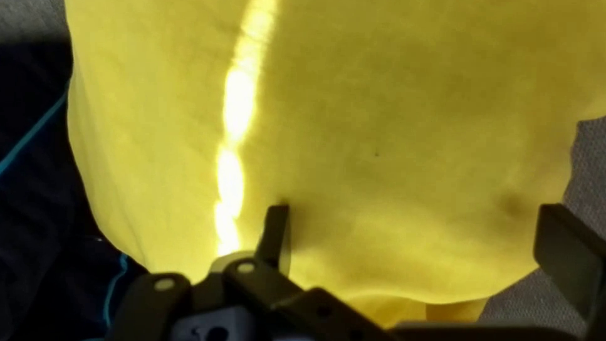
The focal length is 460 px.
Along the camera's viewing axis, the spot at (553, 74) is 15 cm out.
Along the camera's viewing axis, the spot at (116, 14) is 18 cm out.
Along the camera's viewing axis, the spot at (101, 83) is 21 cm out.
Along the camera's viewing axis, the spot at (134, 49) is 18 cm out.
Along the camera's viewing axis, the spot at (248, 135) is 16 cm out.
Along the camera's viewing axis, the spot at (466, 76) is 14 cm out.
